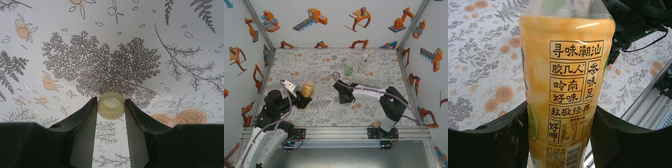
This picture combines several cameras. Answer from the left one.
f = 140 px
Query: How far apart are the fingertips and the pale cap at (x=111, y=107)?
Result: 7 mm
